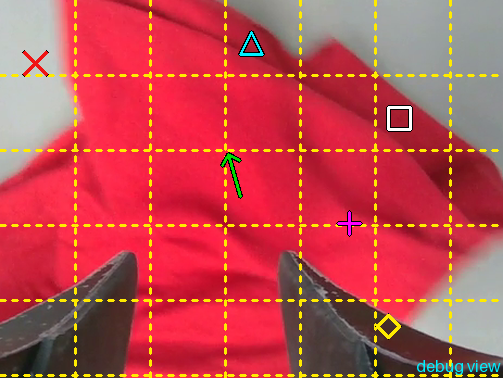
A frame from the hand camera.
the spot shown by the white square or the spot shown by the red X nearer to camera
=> The spot shown by the white square.
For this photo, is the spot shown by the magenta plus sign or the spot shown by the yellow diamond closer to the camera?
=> The spot shown by the yellow diamond.
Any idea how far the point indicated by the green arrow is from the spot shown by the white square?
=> 112 mm.
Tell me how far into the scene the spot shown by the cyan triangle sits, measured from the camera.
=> 292 mm.
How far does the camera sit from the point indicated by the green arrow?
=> 295 mm.
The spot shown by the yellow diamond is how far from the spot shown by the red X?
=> 396 mm.
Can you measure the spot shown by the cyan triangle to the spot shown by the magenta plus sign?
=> 138 mm.
